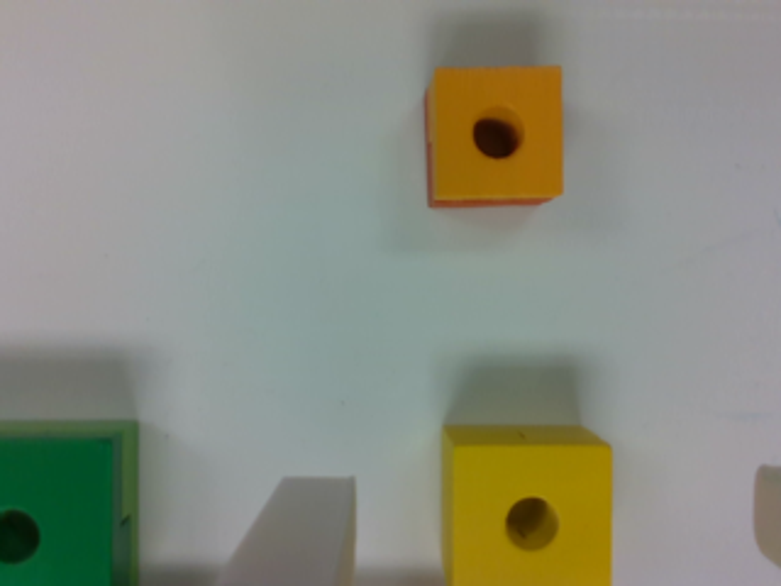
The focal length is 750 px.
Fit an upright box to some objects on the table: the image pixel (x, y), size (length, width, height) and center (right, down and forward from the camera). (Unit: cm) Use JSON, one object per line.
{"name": "orange cube", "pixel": [494, 135], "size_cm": [4.2, 4.2, 3.0], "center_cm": [3.2, -4.9, 24.8]}

